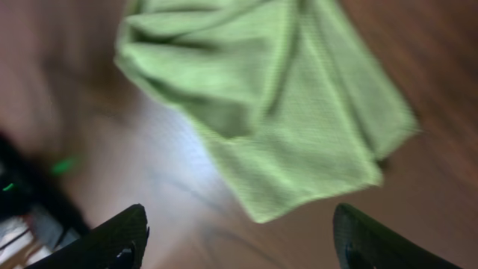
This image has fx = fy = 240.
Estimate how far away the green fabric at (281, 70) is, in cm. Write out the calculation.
True span ≈ 16.6 cm
Endpoints: (202, 140), (344, 15)
Span in the image = √((344 - 202)² + (140 - 15)²) = 189 px
Distance from the camera = focal length · true span / span in the image = 240 · 16.6 / 189 = 21.1 cm
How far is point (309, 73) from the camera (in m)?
0.200
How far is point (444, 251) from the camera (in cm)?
20.3
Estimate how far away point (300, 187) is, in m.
0.231
